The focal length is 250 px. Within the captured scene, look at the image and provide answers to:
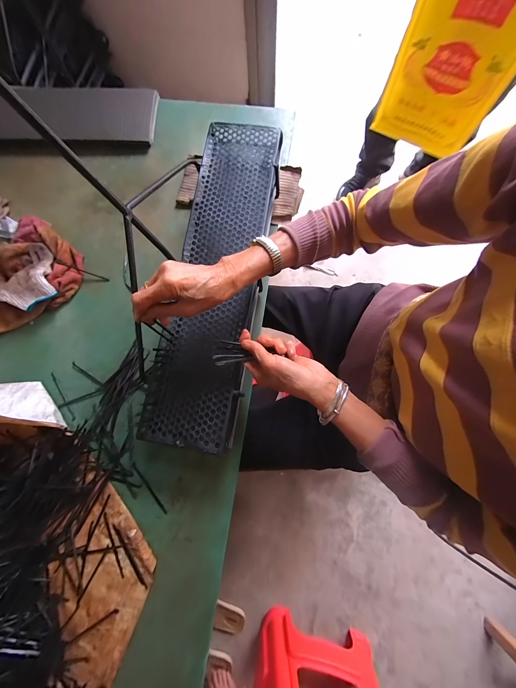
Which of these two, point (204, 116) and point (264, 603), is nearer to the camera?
point (204, 116)

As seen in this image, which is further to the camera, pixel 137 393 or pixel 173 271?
pixel 137 393

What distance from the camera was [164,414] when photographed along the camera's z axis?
40.9cm

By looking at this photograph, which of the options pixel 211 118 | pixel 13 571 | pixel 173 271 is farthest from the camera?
pixel 211 118

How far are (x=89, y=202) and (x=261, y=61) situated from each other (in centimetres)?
139.8

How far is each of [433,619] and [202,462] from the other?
117.0 centimetres

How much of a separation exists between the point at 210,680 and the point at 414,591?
77.8cm

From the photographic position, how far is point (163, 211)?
55.9 cm

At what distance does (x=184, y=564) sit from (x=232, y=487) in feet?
0.464

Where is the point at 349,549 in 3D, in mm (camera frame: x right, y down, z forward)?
(349, 787, 945)

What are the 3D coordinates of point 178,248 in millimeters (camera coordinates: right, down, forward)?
(-188, -226, 585)

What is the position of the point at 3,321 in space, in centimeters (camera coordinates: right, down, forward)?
(-53.6, -4.7, 52.0)

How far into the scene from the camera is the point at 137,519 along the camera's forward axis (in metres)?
0.450

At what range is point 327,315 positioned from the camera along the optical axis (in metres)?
0.543

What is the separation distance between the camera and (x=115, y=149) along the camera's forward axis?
59.1 cm

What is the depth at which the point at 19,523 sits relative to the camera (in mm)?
432

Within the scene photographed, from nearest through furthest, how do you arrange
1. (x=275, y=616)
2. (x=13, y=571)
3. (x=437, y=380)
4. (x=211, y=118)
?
(x=437, y=380)
(x=13, y=571)
(x=211, y=118)
(x=275, y=616)

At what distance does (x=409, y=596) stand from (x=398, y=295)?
3.876 ft

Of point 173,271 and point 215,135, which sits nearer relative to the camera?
point 173,271

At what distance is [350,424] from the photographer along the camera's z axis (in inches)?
12.11

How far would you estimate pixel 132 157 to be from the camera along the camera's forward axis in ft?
1.985

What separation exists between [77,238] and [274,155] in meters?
0.474

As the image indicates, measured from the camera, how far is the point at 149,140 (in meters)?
0.605
